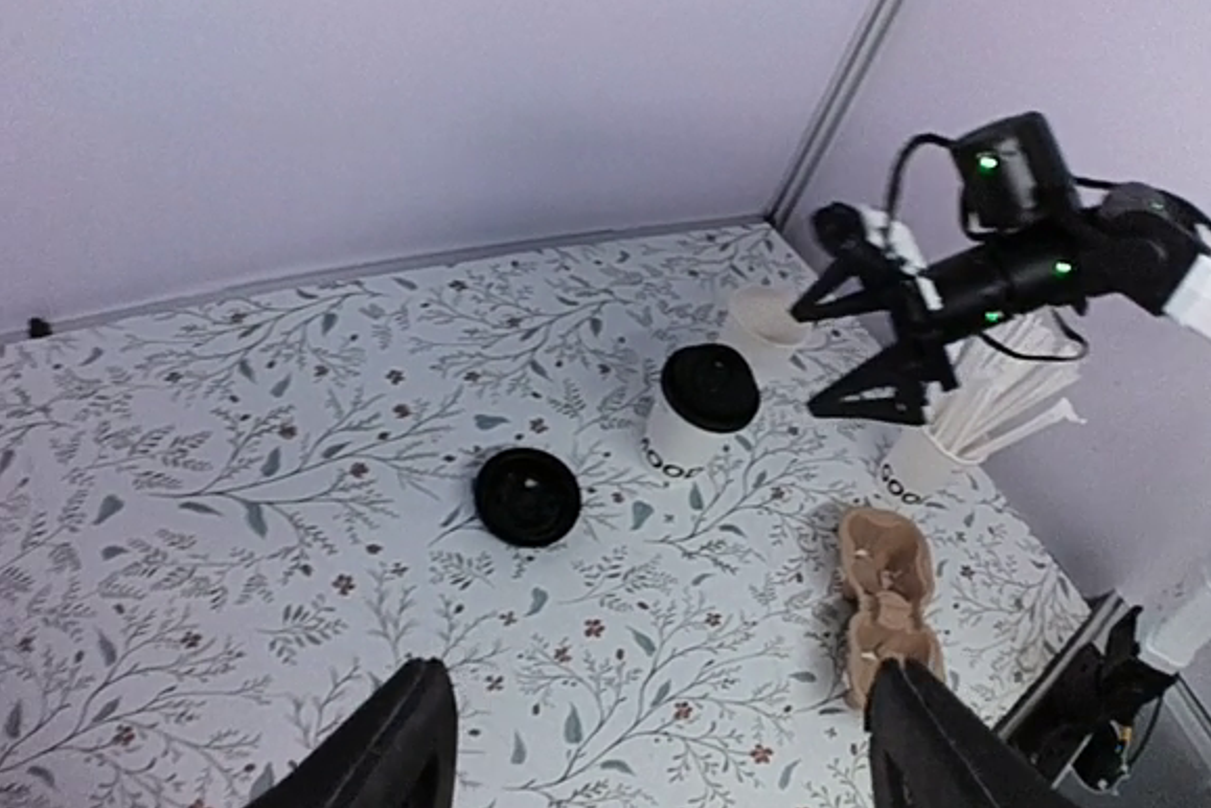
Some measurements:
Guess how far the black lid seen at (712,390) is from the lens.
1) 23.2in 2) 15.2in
1)
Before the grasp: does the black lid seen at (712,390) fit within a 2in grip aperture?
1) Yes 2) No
2)
